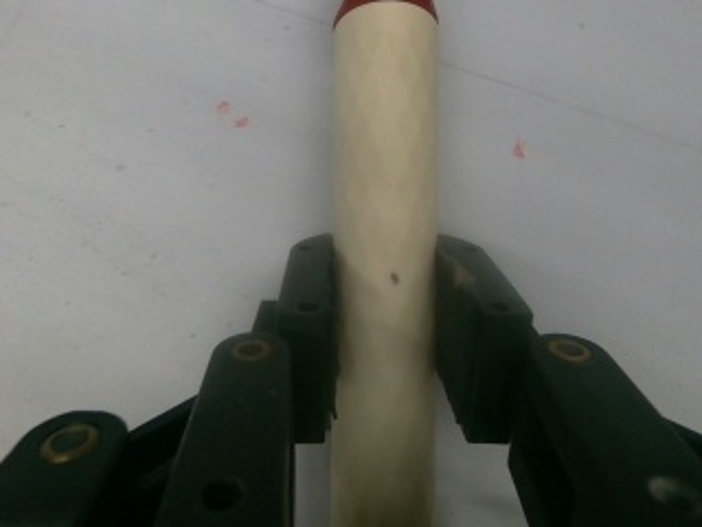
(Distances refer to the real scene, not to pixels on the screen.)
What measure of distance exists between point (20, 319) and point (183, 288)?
0.126 ft

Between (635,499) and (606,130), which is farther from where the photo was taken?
(606,130)

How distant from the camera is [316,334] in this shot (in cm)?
7.4

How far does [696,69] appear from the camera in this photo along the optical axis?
0.129 metres

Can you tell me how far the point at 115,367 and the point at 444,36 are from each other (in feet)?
0.387

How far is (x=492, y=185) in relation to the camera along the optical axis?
0.121 meters

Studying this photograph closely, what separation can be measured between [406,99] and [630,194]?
0.230 ft

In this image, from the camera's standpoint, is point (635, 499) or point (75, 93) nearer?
point (635, 499)

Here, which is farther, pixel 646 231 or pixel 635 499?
pixel 646 231

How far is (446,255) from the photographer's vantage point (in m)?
0.089

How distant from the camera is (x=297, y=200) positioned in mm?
118

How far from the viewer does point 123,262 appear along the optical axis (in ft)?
0.373

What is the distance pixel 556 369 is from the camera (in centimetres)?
6.6

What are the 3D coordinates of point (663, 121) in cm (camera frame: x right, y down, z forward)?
(8.2, -3.7, 12.6)

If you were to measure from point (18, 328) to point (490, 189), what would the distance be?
0.118 m

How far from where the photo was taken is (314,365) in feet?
0.247

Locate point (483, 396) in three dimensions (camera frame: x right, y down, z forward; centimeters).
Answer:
(2.1, 2.1, 7.5)
